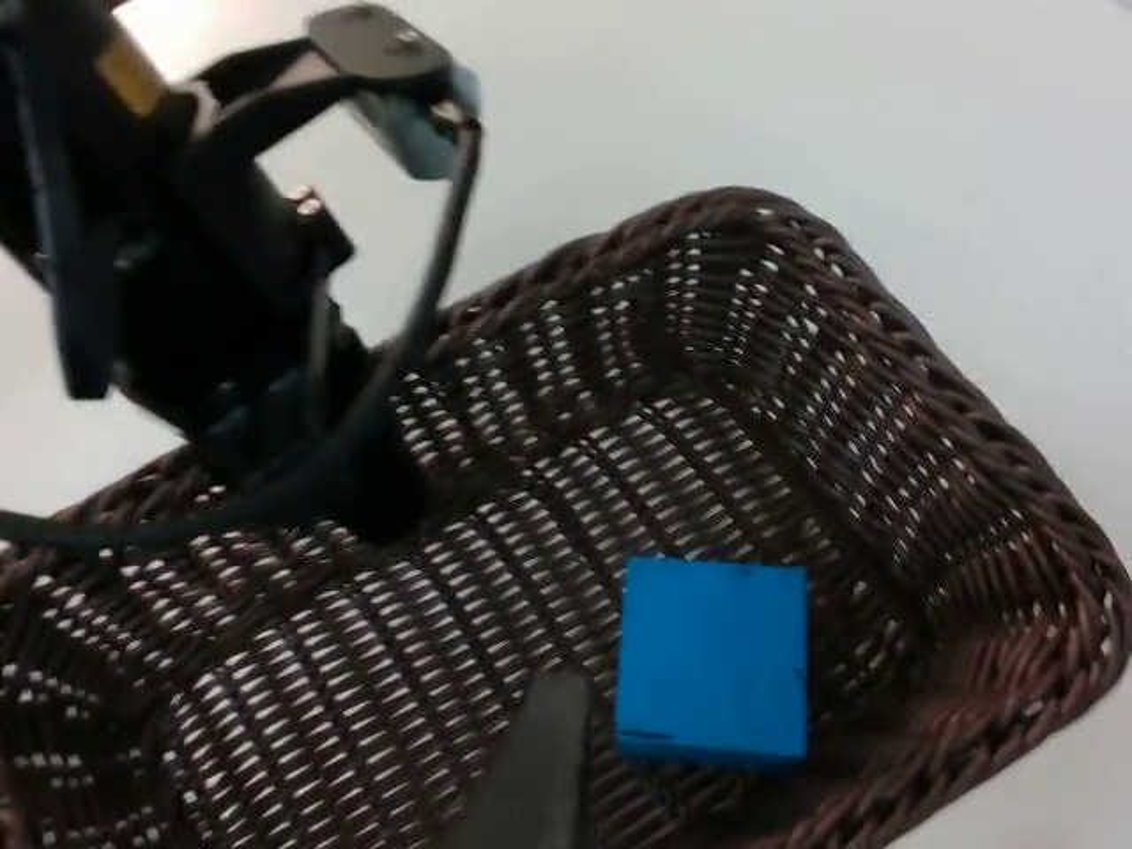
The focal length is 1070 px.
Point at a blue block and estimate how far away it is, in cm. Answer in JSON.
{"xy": [713, 632], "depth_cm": 31.4}
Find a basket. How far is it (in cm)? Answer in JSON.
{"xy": [697, 384], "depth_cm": 44.1}
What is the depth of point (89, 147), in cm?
23.8
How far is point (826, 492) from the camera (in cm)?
41.4
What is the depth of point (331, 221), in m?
0.304
